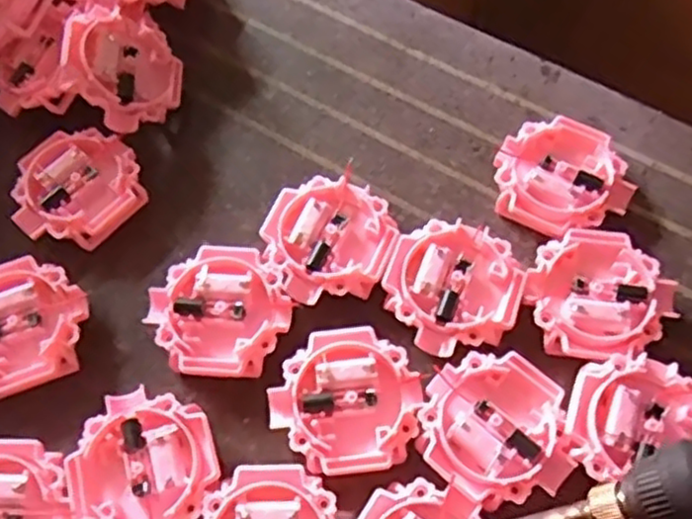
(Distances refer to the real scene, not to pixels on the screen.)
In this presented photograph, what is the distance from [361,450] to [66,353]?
12.0 cm

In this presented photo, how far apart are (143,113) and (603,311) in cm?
20.9

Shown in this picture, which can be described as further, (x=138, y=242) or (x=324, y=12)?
(x=324, y=12)

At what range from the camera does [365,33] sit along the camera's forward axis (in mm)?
347

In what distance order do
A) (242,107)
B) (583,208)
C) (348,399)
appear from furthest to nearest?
(242,107)
(583,208)
(348,399)

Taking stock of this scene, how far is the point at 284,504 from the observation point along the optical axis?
0.240 m

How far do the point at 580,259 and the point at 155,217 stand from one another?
18.0 cm

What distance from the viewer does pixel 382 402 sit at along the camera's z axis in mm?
259

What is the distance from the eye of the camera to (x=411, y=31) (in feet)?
1.141

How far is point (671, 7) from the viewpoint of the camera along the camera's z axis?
0.737 m

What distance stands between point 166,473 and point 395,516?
0.267 ft

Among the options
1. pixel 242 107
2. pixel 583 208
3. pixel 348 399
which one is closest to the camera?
pixel 348 399

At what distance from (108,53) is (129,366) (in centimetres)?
13.5

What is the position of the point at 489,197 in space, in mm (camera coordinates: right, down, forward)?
(62, -27, 306)

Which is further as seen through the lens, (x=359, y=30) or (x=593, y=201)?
(x=359, y=30)

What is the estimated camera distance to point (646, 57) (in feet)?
2.669

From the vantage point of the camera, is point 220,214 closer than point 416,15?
Yes

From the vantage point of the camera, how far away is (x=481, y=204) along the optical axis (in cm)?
30.5

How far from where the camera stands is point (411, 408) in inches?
10.17

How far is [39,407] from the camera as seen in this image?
0.920 ft

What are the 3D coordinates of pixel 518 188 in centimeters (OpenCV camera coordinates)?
(7.1, -2.9, 29.3)

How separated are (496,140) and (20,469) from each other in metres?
0.235

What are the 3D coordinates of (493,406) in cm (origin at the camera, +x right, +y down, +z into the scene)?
(5.4, 5.3, 25.6)
